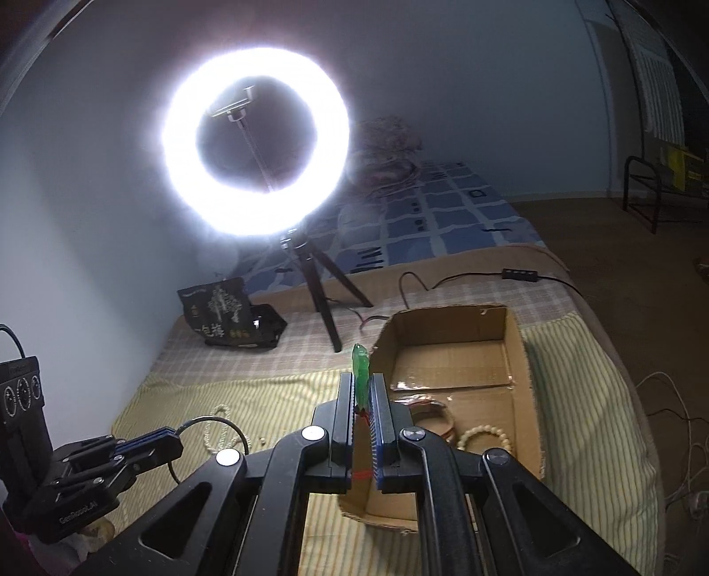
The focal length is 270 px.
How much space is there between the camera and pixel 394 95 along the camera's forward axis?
1.139 m

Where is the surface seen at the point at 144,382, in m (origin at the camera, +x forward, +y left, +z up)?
(0.512, 0.535, -0.188)

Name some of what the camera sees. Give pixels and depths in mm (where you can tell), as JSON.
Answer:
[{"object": "ring", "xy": [213, 418]}, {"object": "watch", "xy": [426, 407], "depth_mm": 293}, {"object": "green pendant", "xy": [360, 367], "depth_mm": 120}, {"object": "bead bracelet", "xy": [485, 436]}]

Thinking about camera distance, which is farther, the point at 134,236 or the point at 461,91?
the point at 461,91

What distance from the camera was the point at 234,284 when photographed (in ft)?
1.455

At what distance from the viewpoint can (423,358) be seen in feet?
1.184

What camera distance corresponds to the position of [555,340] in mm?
300

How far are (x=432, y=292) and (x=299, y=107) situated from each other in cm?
36.7

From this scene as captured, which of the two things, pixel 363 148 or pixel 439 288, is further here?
pixel 363 148

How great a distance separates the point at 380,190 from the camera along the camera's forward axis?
105.6 cm

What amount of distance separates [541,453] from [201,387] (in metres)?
0.544

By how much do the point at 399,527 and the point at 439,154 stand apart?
163.7cm

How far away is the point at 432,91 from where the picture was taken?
1.091 meters

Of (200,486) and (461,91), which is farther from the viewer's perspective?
(461,91)

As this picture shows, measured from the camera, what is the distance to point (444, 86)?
1.062 m

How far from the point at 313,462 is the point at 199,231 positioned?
3.242 feet

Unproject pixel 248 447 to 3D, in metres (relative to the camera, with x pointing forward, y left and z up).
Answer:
(0.330, 0.154, -0.198)

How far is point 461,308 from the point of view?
1.092 feet
